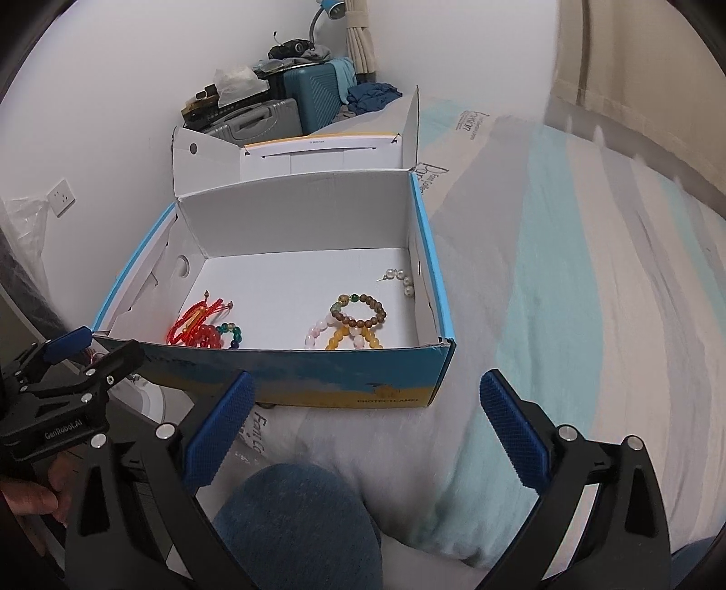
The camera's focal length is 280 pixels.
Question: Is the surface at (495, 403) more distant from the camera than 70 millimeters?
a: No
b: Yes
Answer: b

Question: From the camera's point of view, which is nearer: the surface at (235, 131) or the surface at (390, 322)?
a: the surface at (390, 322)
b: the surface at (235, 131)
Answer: a

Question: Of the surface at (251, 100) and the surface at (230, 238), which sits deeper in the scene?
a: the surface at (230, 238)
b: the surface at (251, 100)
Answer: b

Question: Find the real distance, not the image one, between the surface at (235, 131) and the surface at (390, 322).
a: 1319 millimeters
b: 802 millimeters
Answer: b

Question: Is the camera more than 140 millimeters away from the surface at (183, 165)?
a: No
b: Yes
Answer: b

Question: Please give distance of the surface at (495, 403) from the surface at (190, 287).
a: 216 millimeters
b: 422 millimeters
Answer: b

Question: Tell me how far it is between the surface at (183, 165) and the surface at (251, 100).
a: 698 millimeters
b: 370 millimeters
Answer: a

